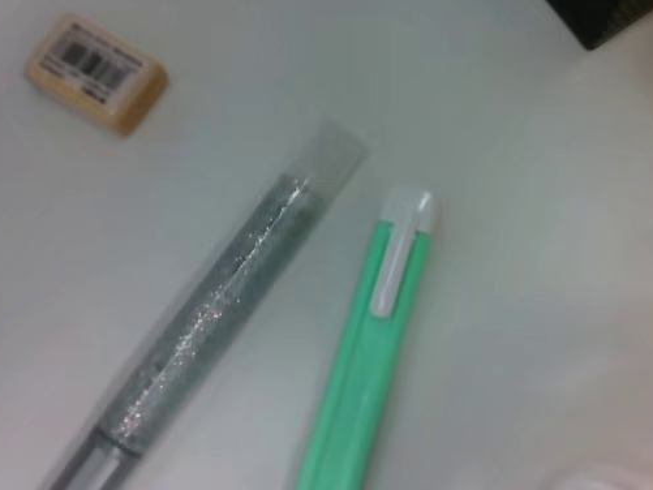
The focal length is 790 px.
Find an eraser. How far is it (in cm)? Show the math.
Pixel: (81, 65)
Edges: (43, 43), (151, 106)
Size in pixels = √((151 − 43)² + (106 − 43)²) = 125 px
Real size ≈ 3.4 cm
Distance from the camera = focal length × real size / size in pixels = 790 × 3.4 / 125 = 21.5 cm
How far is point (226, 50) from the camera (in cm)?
23.5
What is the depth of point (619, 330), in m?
0.217
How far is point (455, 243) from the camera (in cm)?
22.2
